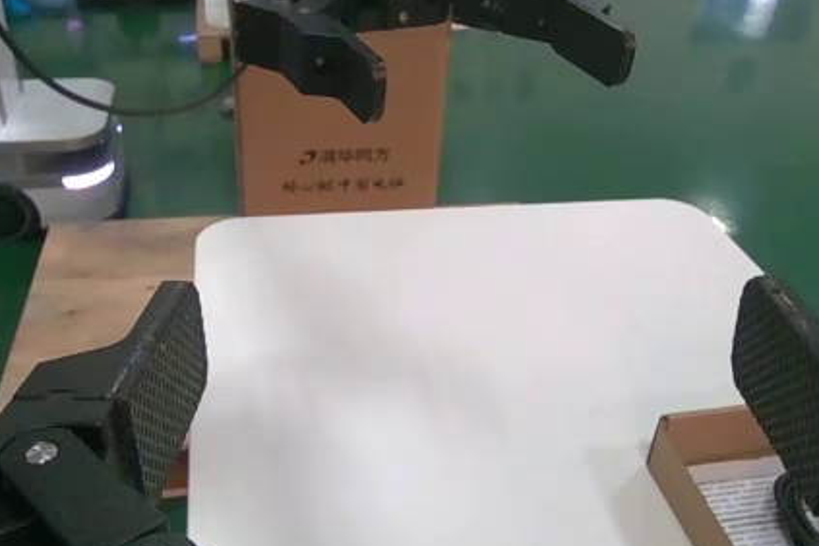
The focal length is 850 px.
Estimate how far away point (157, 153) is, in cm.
299.5
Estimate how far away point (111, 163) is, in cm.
251.6
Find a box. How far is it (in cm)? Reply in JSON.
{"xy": [324, 161], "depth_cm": 180.9}
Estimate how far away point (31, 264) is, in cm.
231.1
